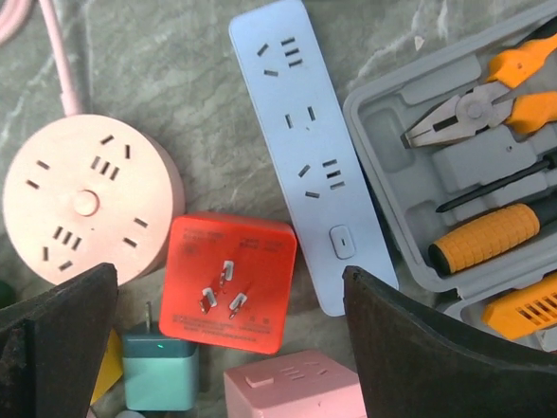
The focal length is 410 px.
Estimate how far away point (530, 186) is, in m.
0.222
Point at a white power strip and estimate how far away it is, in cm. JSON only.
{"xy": [327, 197], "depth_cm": 22.1}
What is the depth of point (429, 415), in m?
0.081
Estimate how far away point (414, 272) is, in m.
0.222
